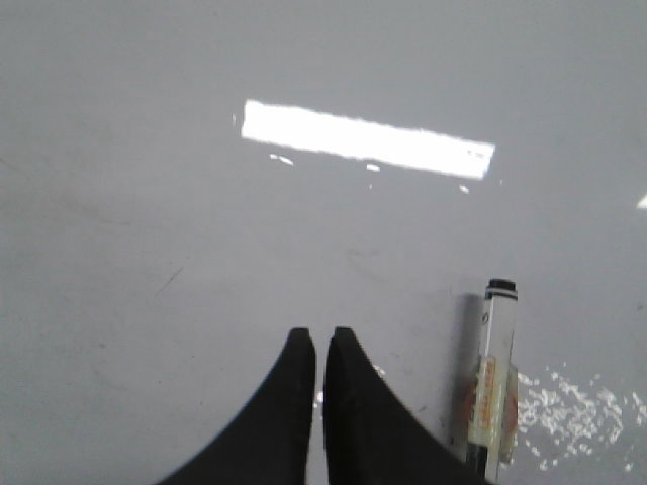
(1) Find the depth of the surface at (294, 88). Reply in plain English.
Solution: The distance between the lens and the surface at (294, 88) is 275 millimetres.
(2) Find the depth of the surface at (185, 266). Reply in plain English.
Solution: The distance between the lens and the surface at (185, 266) is 244 millimetres.
(3) Find the depth of the surface at (162, 173). Reply in plain English.
Solution: The distance between the lens and the surface at (162, 173) is 250 millimetres.
(4) Find the depth of the surface at (542, 74). Reply in plain English.
Solution: The distance between the lens and the surface at (542, 74) is 315 millimetres.
(5) Find the depth of the surface at (152, 159). Reply in plain English.
Solution: The distance between the lens and the surface at (152, 159) is 250 millimetres.
(6) Find the depth of the surface at (40, 413). Reply in plain English.
Solution: The distance between the lens and the surface at (40, 413) is 219 millimetres.
